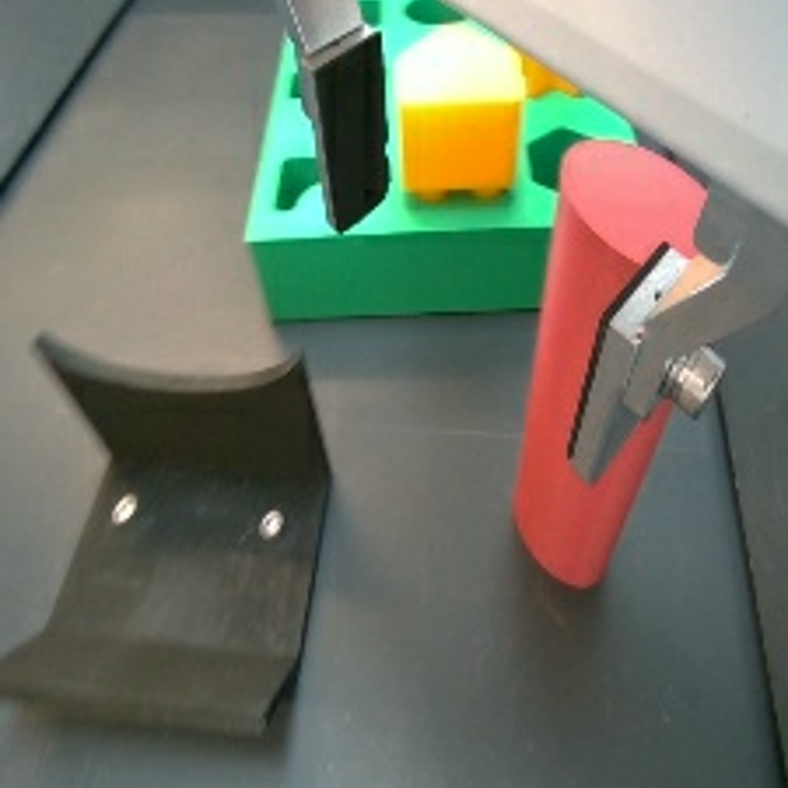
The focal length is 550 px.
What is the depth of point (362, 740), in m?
0.232
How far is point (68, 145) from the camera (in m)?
0.429
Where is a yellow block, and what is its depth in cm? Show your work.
Location: (460, 92)
Endpoints: (401, 112), (520, 112)
Size in pixels = 520 − 401 = 119 px
Real size ≈ 5.9 cm
Depth = focal length × real size / size in pixels = 550 × 5.9 / 119 = 27.3 cm
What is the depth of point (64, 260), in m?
0.369
